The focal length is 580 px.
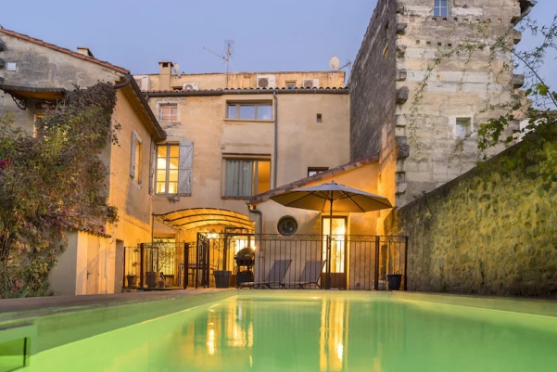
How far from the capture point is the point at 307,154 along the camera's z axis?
63.2ft

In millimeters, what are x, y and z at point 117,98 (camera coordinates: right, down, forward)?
(-3434, -1855, 12321)

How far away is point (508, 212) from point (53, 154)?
6.81m

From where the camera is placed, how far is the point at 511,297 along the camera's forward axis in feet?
20.3

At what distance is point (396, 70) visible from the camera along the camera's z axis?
13.3 metres

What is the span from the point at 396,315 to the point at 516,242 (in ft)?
6.86

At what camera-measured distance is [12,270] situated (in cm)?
782

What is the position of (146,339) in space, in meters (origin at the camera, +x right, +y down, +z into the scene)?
(-0.77, 0.90, 3.44)

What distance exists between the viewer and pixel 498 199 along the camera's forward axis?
24.4 feet

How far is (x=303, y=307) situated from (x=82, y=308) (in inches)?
175

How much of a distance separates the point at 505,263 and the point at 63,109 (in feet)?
27.4

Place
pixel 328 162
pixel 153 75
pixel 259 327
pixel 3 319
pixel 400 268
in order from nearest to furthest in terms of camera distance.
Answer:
pixel 3 319
pixel 259 327
pixel 400 268
pixel 328 162
pixel 153 75

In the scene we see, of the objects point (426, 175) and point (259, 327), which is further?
point (426, 175)

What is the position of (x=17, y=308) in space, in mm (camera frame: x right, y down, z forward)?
(-1102, 515, 2454)

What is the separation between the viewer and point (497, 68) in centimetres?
1341

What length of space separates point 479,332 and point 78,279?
23.1 ft

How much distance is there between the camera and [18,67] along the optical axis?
13.1 meters

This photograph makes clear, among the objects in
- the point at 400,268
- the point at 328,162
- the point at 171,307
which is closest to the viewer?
the point at 171,307

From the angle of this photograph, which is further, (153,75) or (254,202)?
(153,75)

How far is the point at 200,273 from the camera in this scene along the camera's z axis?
17145 millimetres

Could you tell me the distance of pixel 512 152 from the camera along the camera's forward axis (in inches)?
270

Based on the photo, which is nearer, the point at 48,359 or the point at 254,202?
the point at 48,359

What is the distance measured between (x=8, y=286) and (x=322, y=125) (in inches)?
522
